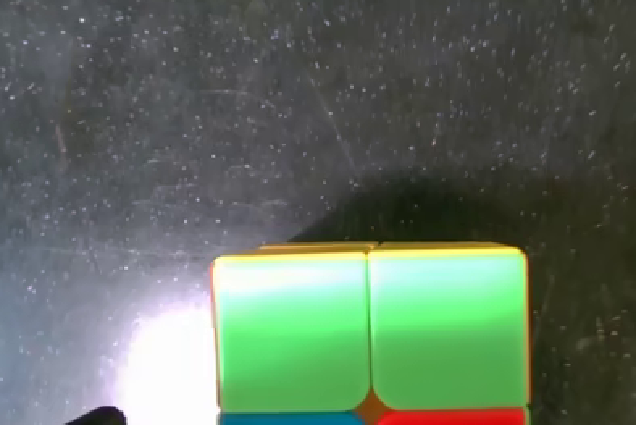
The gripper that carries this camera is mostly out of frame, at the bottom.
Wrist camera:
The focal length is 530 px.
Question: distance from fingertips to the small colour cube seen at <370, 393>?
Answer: approx 1 cm

